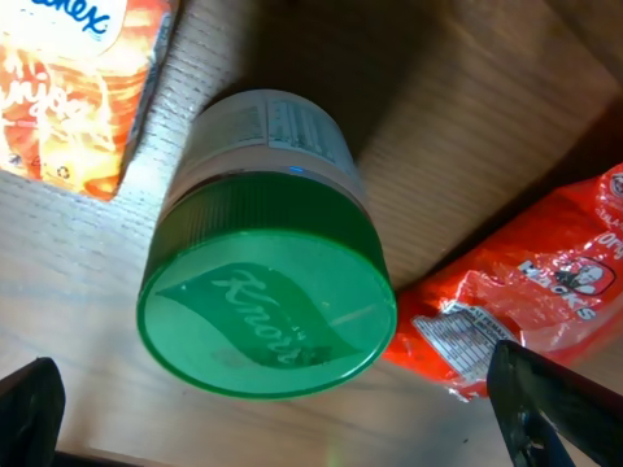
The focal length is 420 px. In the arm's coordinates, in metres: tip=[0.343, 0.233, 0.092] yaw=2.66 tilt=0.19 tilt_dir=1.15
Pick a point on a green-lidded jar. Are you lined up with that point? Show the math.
Green-lidded jar: at (266, 315)
Where the gripper would land: (263, 333)
Error right in the picture ≈ 0.000 m
Error up in the picture ≈ 0.006 m
Picture right, in the arm's axes = (cos(yaw), sin(yaw)) = (cos(2.66), sin(2.66)) = (-0.886, 0.463)
Picture up, in the arm's axes = (-sin(yaw), cos(yaw)) = (-0.463, -0.886)
Move = error right × picture right + error up × picture up = 0.000 × (-0.886, 0.463) + 0.006 × (-0.463, -0.886) = (-0.003, -0.005) m
New position = tip + move = (0.343, 0.233) + (-0.003, -0.005) = (0.340, 0.228) m
Length of the move = √((-0.003)² + (-0.005)²) = 0.006 m
Lined up (within 0.02 m)? 0.006 < 0.02, so yes
